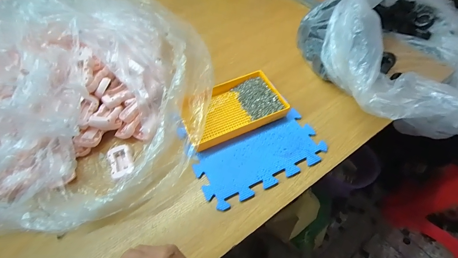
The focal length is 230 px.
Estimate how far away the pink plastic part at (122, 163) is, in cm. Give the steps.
Edge pixels: (117, 146), (124, 175)
Real size ≈ 6.8 cm
Apparent size = sqrt((124 - 117)^2 + (175 - 146)^2) = 30 px
Depth = focal length * real size / apparent size = 230 * 6.8 / 30 = 52.1 cm
